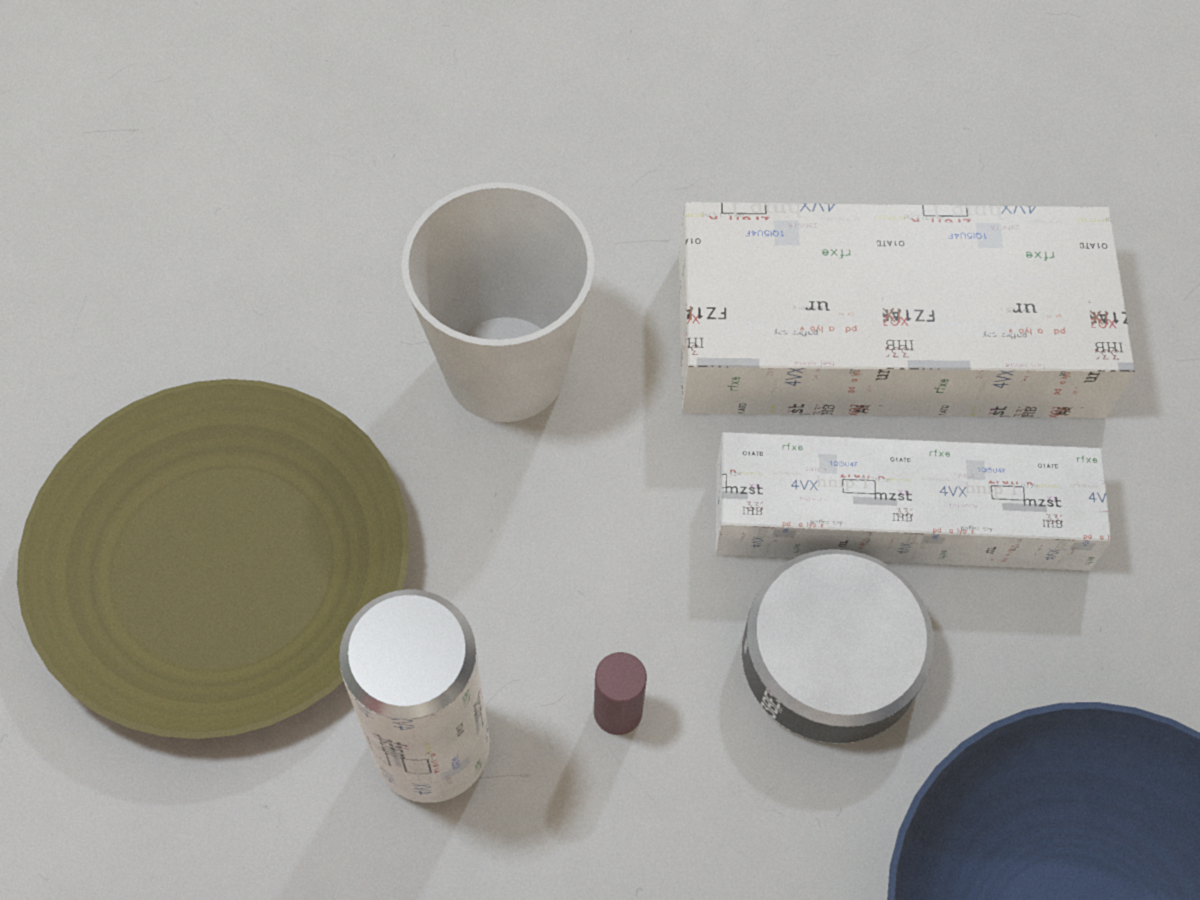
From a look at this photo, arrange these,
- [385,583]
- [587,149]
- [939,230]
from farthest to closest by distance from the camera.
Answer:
[587,149] → [939,230] → [385,583]

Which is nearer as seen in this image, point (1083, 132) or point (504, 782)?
point (504, 782)

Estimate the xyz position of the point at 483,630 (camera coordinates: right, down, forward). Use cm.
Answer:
(-5.5, 8.5, 80.2)

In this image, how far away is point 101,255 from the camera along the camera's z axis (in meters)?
0.89

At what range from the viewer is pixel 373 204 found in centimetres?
90.7

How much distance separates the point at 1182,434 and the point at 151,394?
513 millimetres

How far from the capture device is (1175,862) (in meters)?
0.75

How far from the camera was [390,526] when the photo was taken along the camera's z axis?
2.631ft

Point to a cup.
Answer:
[500, 292]

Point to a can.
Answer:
[837,646]

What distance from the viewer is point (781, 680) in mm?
757

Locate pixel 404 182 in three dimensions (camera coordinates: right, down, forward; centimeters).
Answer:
(-10.5, -14.4, 91.4)

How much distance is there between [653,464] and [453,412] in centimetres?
10.4

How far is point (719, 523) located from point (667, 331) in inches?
4.83

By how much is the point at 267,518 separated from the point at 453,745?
18.3 cm

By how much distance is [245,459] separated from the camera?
0.83 m

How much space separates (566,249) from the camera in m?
0.81

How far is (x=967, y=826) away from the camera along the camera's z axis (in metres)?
0.75

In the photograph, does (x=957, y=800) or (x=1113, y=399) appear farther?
(x=1113, y=399)
